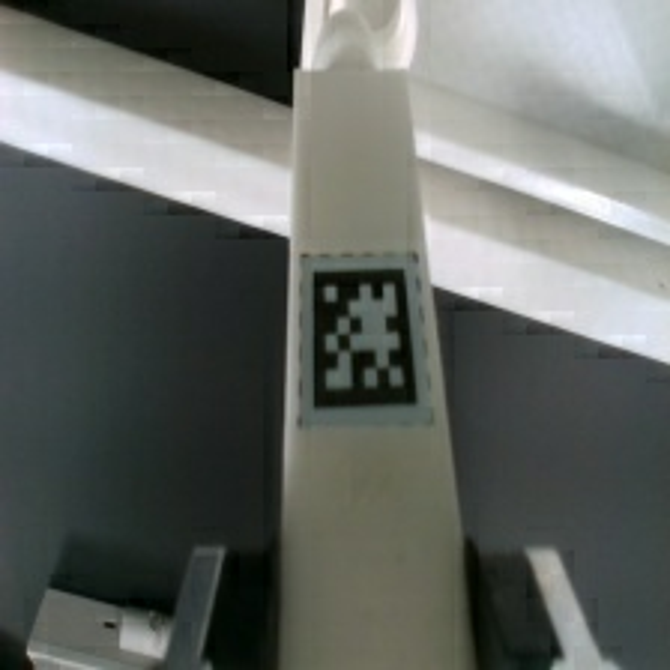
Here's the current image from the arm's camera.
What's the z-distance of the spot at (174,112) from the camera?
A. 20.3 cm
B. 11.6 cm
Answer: A.
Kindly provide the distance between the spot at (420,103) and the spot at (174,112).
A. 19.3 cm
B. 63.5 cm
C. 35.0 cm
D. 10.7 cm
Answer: D.
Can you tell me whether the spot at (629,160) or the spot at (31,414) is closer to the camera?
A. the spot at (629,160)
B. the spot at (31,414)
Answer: A.
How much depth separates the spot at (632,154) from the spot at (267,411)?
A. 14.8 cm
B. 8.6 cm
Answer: B.
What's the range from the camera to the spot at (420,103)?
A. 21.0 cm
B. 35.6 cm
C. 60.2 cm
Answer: A.
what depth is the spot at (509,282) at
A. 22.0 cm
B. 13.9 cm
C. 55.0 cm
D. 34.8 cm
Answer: A.
